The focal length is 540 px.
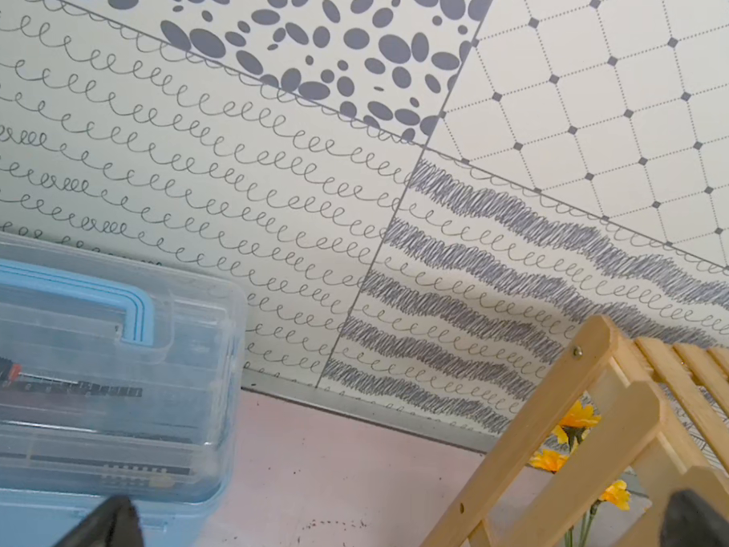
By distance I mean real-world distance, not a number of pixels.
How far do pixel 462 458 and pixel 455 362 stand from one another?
0.091 meters

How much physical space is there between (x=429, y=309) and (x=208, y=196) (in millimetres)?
221

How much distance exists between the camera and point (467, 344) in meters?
0.541

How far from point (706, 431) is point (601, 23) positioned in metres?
0.265

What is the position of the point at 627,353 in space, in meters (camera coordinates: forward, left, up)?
(0.257, -0.128, -0.035)

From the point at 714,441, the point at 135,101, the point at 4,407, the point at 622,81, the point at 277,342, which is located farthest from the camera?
the point at 277,342

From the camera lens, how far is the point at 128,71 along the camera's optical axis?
1.304 feet

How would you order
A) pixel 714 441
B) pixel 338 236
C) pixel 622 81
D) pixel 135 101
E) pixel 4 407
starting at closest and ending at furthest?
pixel 714 441
pixel 4 407
pixel 622 81
pixel 135 101
pixel 338 236

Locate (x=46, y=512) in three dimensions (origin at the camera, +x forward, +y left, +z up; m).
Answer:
(0.346, 0.185, -0.129)

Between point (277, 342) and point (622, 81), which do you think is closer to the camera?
point (622, 81)

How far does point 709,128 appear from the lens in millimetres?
405

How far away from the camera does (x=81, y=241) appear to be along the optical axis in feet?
1.594

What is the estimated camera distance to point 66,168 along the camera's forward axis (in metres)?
0.445

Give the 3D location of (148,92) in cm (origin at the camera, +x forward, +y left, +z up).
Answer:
(40.5, 16.0, 12.8)

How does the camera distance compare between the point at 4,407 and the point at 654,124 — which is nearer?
the point at 4,407

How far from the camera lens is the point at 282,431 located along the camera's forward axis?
509mm

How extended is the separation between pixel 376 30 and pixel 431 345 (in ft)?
0.954

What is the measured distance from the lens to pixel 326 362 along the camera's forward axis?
1.837ft

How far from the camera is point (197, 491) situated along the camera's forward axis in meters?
0.364

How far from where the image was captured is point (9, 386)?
35.5 centimetres

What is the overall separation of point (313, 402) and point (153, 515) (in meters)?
0.220

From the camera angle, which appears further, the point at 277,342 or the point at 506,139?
the point at 277,342

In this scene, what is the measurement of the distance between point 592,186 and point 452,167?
12.0cm
